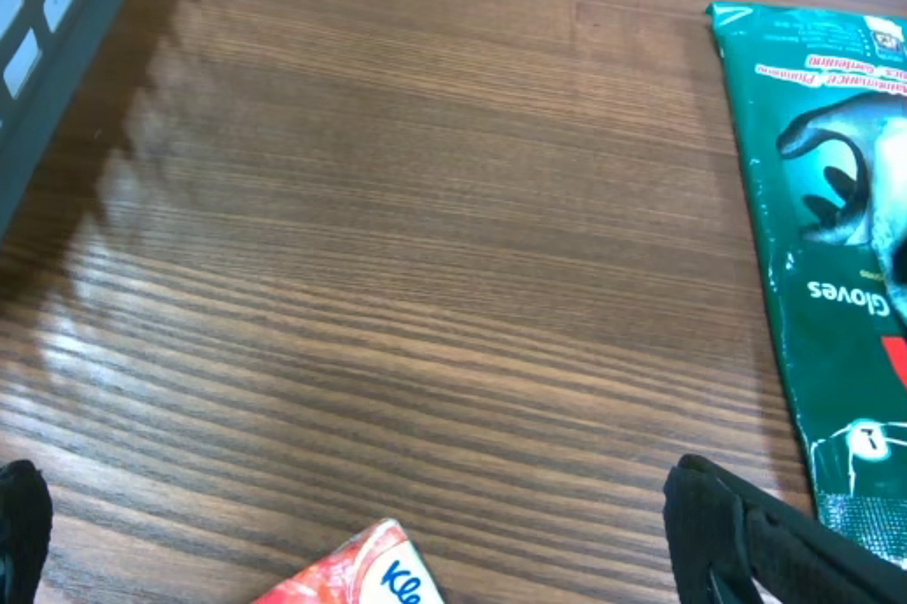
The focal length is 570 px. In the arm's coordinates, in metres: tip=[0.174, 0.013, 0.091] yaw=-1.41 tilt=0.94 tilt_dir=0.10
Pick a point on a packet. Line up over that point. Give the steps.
Packet: pixel (827, 69)
Where the gripper would land: (342, 534)
Offset right in the picture ≈ 0.251 m
Offset up in the picture ≈ 0.231 m
Picture right, in the arm's axes = (cos(yaw), sin(yaw)) = (cos(-1.41), sin(-1.41)) = (0.160, -0.987)
Picture up, in the arm's axes = (-sin(yaw), cos(yaw)) = (0.987, 0.160)
Move = offset right × picture right + offset up × picture up = 0.251 × (0.160, -0.987) + 0.231 × (0.987, 0.160) = (0.268, -0.211) m
Goal = tip + move = (0.174, 0.013) + (0.268, -0.211) = (0.442, -0.198) m
Distance to move = √(0.268² + (-0.211)²) = 0.341 m
Lined up before moving (within 0.02 m)? 0.341 ≥ 0.02, so no
